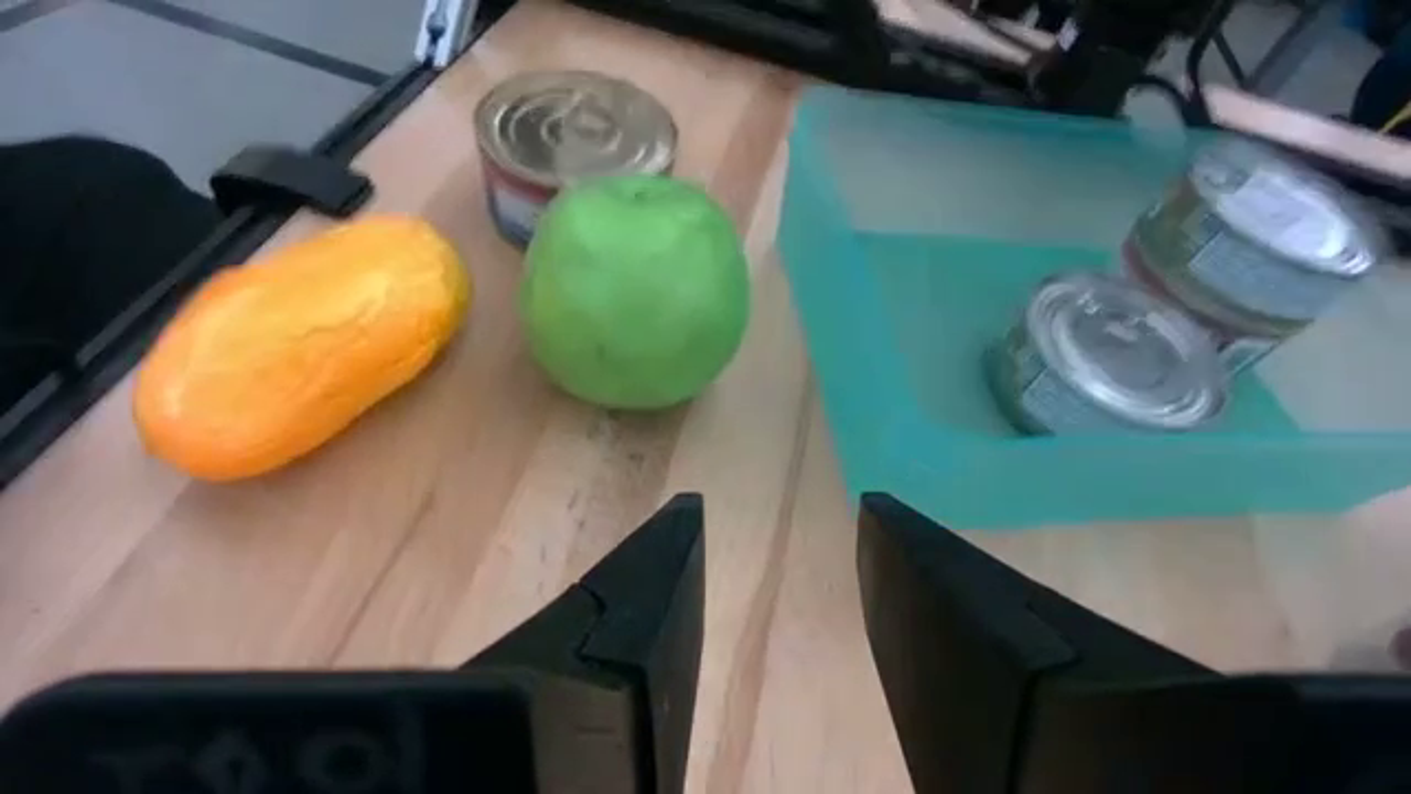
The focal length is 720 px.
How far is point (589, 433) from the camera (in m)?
0.257
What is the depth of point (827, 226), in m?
0.275
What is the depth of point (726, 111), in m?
0.408
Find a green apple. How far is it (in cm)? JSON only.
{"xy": [640, 287], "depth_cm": 22.2}
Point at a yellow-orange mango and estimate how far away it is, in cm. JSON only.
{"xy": [298, 342], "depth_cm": 20.3}
